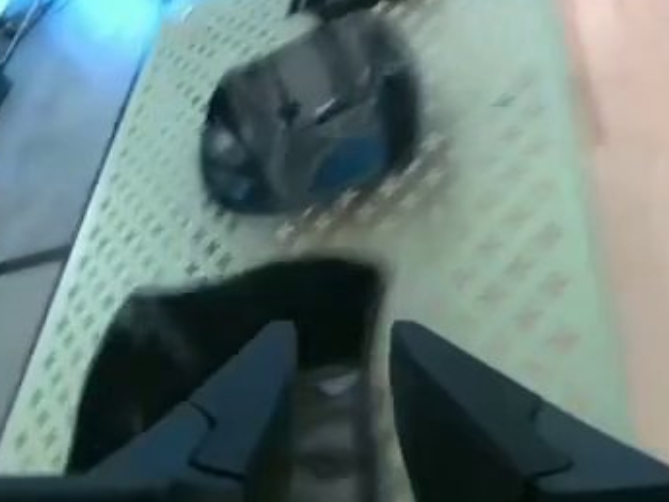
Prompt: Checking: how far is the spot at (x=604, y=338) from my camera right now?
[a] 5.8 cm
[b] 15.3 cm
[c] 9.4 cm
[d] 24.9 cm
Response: b

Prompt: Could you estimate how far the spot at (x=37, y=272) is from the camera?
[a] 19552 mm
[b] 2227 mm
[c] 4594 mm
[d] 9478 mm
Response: b

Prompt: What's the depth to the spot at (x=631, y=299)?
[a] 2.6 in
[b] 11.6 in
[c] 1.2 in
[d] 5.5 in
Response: b

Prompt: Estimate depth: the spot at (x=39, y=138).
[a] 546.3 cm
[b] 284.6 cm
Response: b

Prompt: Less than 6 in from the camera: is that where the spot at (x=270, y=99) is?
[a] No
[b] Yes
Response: a

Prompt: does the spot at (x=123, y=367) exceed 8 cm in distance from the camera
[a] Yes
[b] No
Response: a

